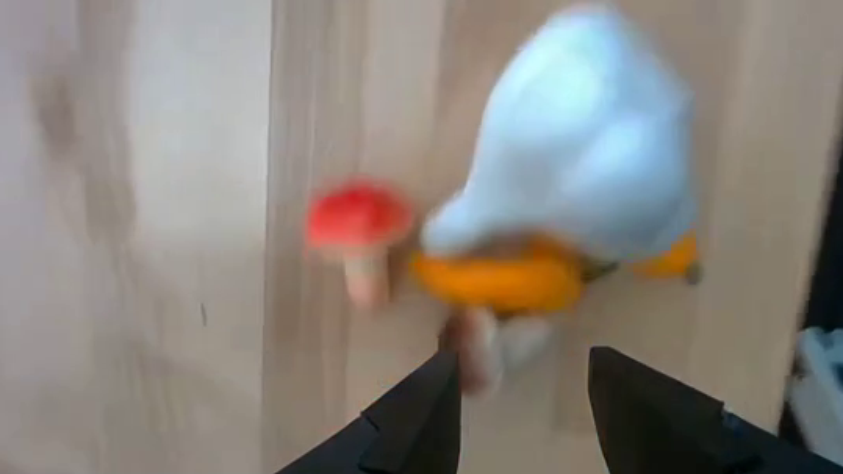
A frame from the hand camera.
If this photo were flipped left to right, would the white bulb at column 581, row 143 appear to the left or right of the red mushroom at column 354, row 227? Left
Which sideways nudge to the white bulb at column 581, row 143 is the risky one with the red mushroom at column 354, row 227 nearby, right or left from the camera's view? Left
